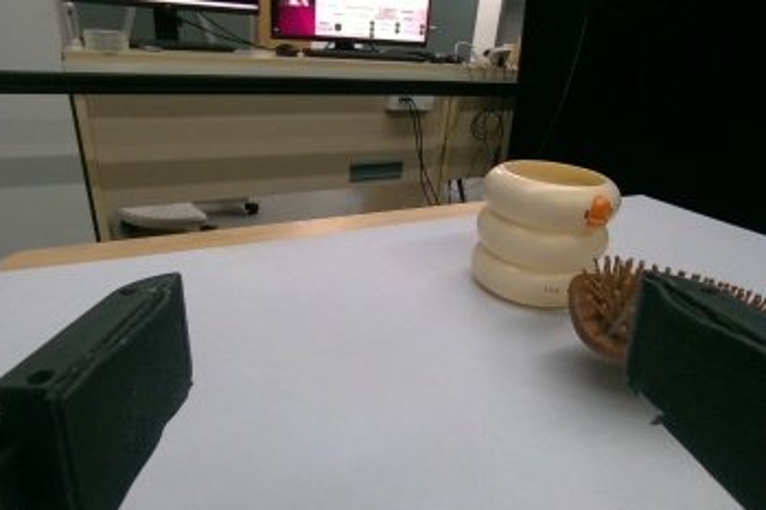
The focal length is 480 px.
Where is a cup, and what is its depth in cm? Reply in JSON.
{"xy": [541, 233], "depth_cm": 35.0}
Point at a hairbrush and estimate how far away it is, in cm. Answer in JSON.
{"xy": [605, 314], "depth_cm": 28.2}
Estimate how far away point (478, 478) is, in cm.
22.5
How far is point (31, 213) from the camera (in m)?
1.261
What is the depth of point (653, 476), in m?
0.231
